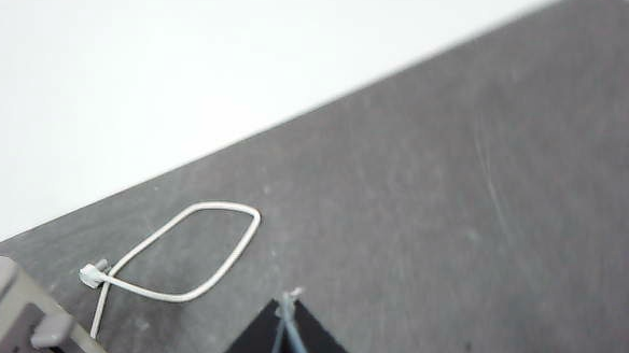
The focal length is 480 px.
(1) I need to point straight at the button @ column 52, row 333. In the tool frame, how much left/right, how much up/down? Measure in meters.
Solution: 0.182 m to the left, 0.145 m down
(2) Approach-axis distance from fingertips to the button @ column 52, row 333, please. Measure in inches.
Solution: 7.8 in
